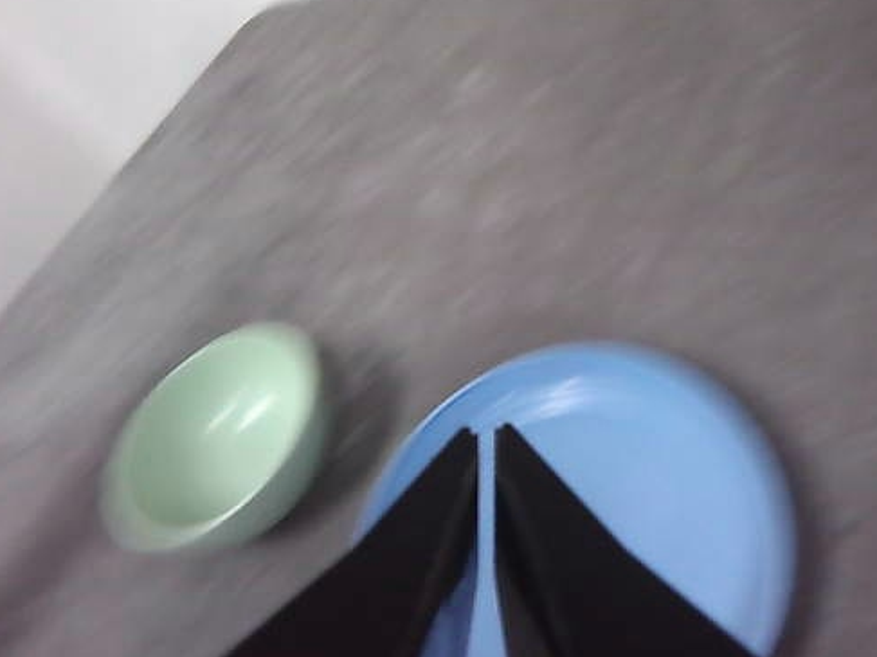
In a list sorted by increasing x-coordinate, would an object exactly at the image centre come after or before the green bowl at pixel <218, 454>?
After

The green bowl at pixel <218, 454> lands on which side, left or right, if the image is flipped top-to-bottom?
Left

